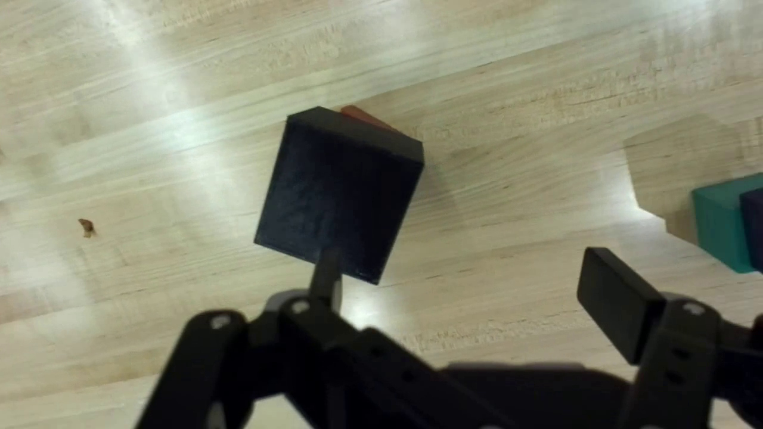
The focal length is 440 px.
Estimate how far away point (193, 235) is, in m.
0.355
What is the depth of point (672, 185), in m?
0.303
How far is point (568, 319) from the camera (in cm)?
33.9
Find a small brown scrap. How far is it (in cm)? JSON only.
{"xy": [86, 222], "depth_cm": 36.1}
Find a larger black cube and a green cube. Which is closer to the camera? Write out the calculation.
Larger black cube: pixel (348, 168), depth ≈ 20.0 cm
Green cube: pixel (722, 239), depth ≈ 27.9 cm
Compare the depths: 20.0 < 27.9
Closer: larger black cube
